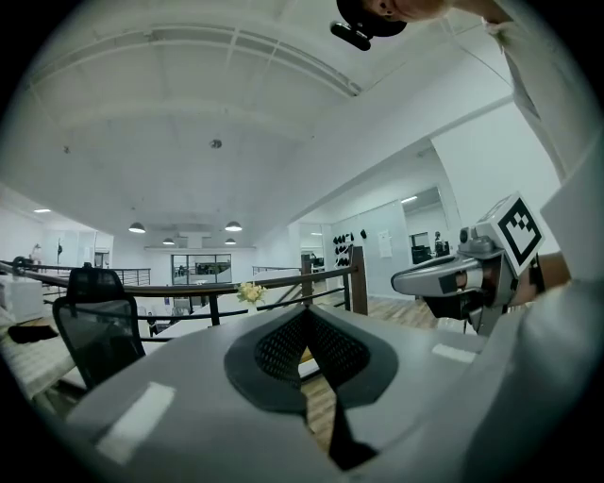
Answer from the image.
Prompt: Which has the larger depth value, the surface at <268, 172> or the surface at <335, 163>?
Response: The surface at <268, 172>.

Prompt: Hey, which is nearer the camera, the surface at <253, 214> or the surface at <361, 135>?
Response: The surface at <361, 135>.

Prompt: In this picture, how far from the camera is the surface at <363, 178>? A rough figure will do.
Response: 1.7 metres.

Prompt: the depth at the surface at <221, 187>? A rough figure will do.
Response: 3.4 metres.

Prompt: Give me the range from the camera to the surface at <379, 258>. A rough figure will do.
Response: 3.4 metres.

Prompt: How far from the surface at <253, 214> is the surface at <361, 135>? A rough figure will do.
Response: 4.4 metres.

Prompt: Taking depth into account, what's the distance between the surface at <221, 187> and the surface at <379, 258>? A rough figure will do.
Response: 4.6 metres.

